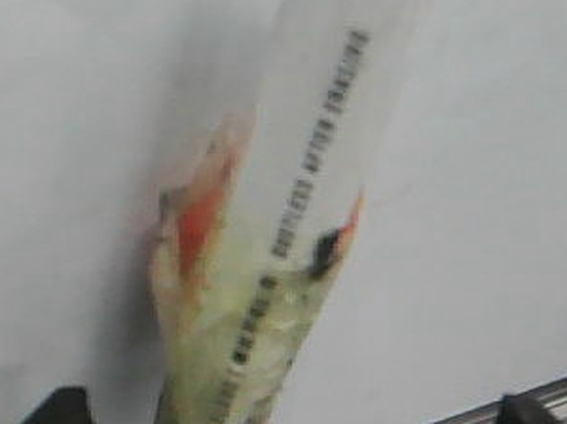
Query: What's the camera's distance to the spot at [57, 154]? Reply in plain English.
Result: It's 12 cm away.
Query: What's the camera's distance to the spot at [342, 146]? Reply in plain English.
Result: It's 10 cm away.
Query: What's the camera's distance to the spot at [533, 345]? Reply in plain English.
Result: It's 20 cm away.
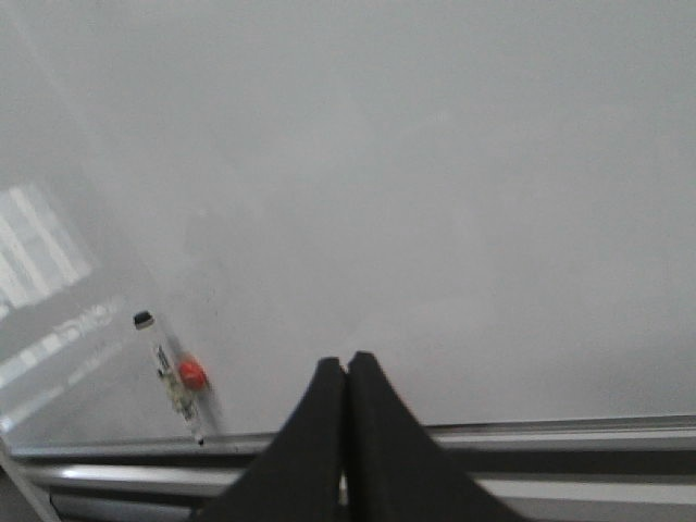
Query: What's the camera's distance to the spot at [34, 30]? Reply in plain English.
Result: It's 38 cm away.
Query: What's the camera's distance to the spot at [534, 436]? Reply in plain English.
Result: It's 31 cm away.
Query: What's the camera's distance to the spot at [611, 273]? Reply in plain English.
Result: It's 25 cm away.
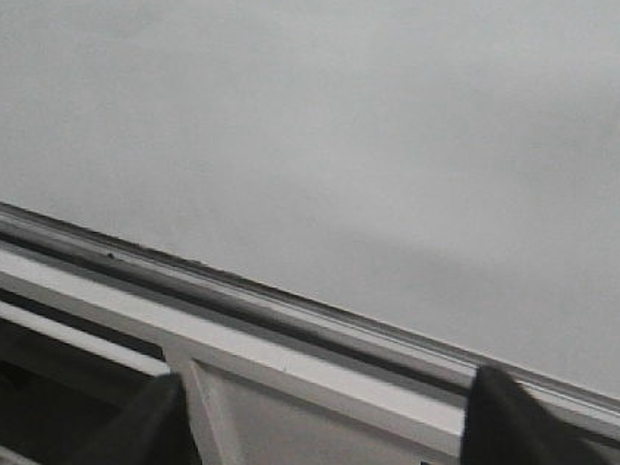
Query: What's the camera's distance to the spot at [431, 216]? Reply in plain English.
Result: It's 24 cm away.
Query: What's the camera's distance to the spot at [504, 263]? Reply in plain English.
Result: It's 24 cm away.
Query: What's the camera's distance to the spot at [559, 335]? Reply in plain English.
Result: It's 25 cm away.
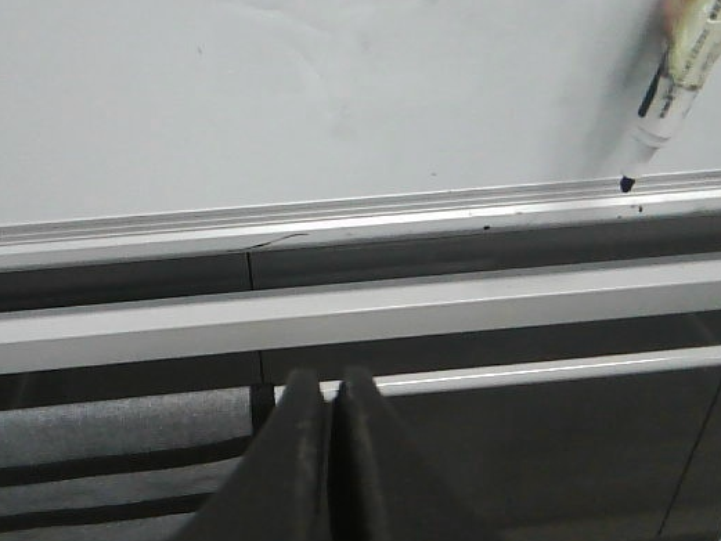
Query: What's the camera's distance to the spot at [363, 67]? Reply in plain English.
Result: It's 24 cm away.
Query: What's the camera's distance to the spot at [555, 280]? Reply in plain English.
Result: It's 31 cm away.
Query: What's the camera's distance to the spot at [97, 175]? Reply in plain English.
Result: It's 25 cm away.
